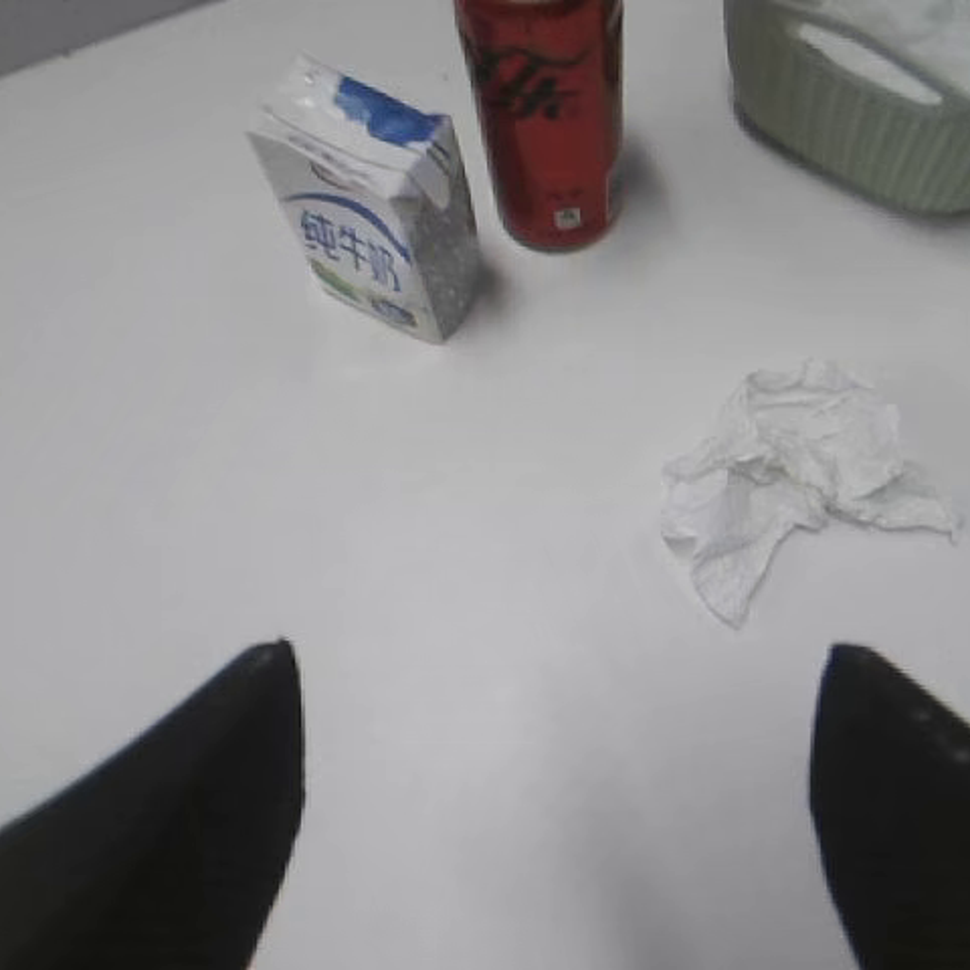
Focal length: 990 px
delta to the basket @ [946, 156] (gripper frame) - 15 centimeters to the right / 5 centimeters up / 28 centimeters forward
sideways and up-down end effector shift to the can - 0 centimeters to the left / 8 centimeters up
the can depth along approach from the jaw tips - 25 centimeters
